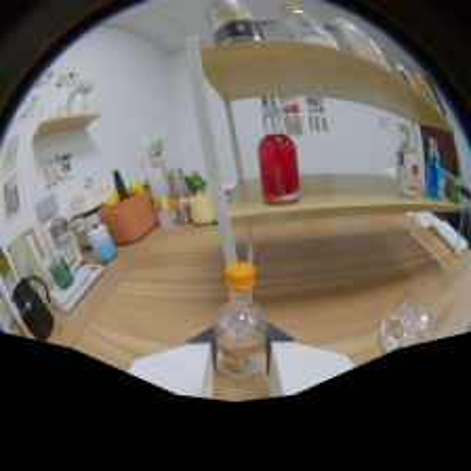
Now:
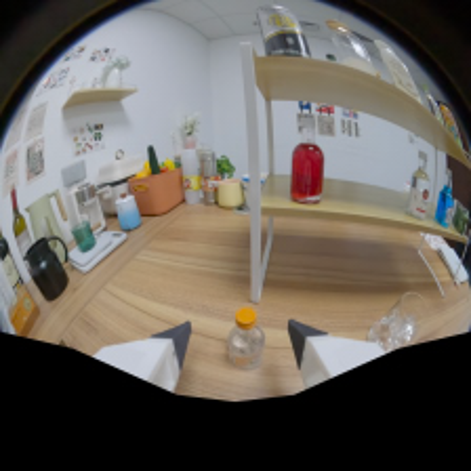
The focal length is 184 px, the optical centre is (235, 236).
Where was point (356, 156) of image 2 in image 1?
[327, 151]
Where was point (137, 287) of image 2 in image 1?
[118, 322]
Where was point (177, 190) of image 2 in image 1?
[149, 213]
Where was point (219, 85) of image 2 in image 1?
[183, 100]
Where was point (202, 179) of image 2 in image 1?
[173, 198]
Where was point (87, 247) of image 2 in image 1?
[66, 284]
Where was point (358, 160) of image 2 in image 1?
[330, 155]
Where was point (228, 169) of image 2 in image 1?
[200, 185]
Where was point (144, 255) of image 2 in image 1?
[121, 287]
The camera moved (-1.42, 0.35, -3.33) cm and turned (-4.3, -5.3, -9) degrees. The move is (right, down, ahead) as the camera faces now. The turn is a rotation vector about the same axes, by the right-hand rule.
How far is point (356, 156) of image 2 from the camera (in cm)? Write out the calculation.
Same point in image 1: (327, 151)
Lens distortion: too large to triangulate
Depth ~ 153.7 cm
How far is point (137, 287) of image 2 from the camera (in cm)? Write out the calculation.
Same point in image 1: (118, 322)
Lens distortion: too large to triangulate
Depth ~ 31.4 cm
